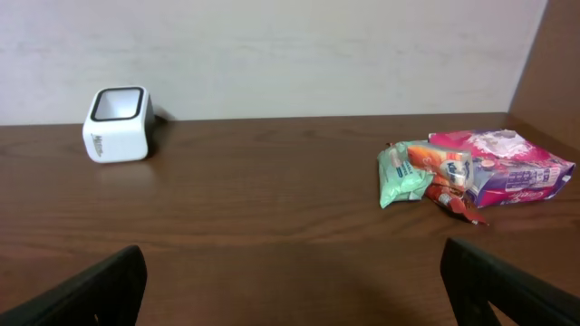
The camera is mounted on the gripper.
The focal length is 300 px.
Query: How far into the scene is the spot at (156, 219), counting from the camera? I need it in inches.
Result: 13.9 inches
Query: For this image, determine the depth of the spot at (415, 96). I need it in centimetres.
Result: 61.9 centimetres
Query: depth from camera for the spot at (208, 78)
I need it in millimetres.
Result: 555 millimetres
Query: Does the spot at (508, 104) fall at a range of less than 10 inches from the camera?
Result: no
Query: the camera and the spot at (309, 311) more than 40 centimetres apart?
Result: no
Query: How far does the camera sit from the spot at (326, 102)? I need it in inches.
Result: 23.9 inches
